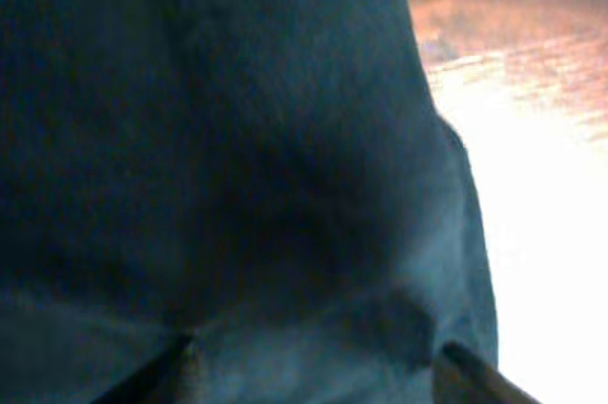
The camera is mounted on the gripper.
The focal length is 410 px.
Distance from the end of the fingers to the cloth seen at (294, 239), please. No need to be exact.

about 3 cm

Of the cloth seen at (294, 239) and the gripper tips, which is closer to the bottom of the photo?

the gripper tips

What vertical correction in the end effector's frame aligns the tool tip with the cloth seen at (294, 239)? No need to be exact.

3 cm up

